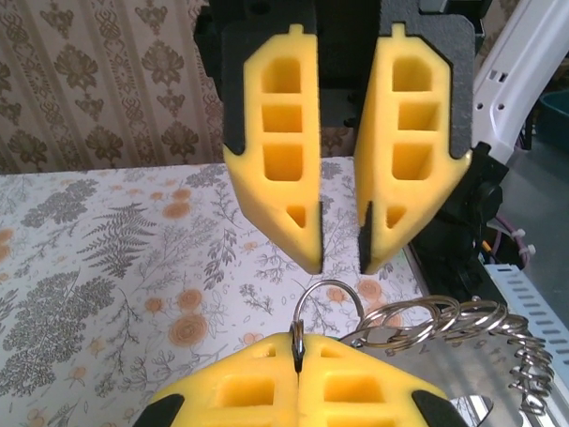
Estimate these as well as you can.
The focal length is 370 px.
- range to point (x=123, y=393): 32.5 centimetres
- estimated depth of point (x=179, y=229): 50.8 centimetres
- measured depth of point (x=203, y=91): 62.9 centimetres
